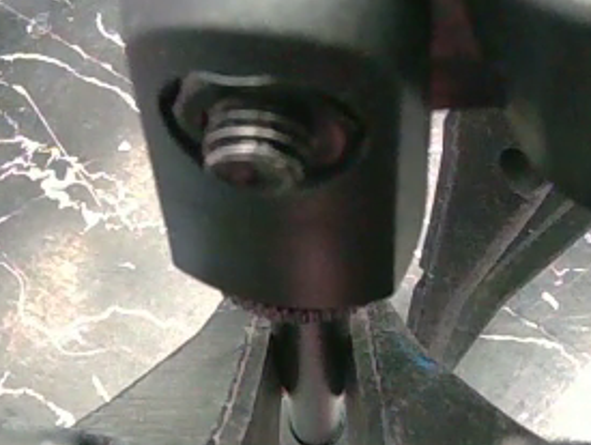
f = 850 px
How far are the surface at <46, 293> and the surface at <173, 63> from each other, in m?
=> Around 0.326 m.
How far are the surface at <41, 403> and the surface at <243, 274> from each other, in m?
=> Around 0.303 m.
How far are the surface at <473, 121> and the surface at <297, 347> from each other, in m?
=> Around 0.046 m.
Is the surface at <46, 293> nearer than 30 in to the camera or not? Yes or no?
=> yes
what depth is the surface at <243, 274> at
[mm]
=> The surface at <243, 274> sits about 75 mm away.
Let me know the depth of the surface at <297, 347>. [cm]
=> Roughly 11.1 cm.
